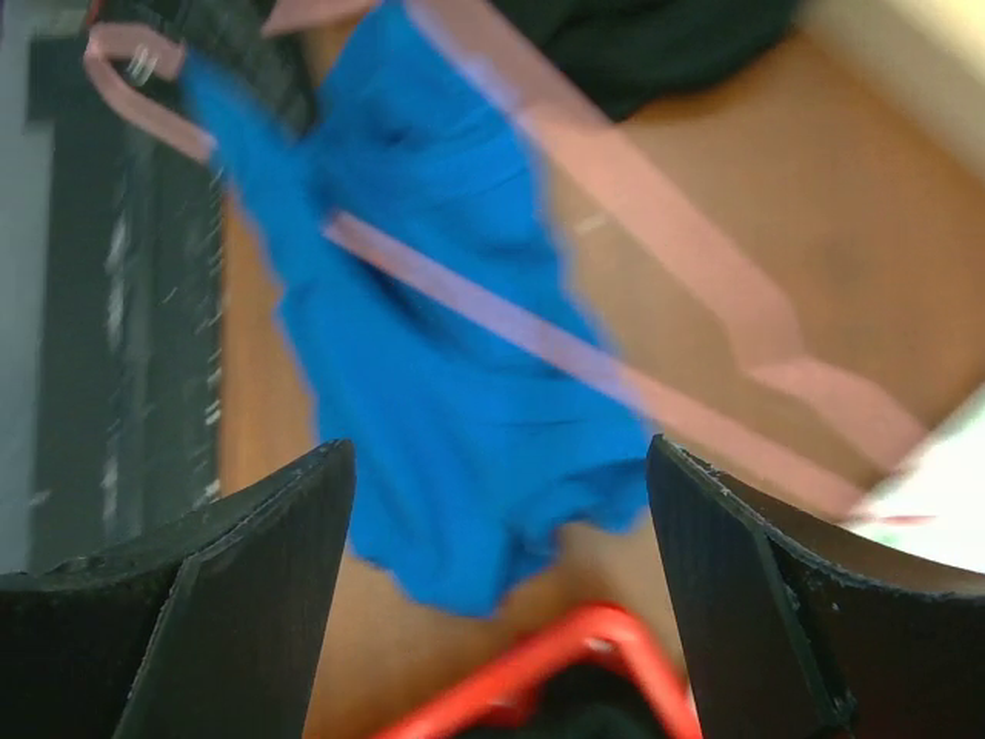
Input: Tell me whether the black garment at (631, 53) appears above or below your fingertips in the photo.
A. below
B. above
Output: B.
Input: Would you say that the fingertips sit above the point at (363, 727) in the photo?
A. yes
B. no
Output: A.
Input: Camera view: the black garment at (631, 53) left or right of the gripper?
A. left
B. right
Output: B.
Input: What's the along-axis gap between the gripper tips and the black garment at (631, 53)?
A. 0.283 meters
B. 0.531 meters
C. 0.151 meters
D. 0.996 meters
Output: A.
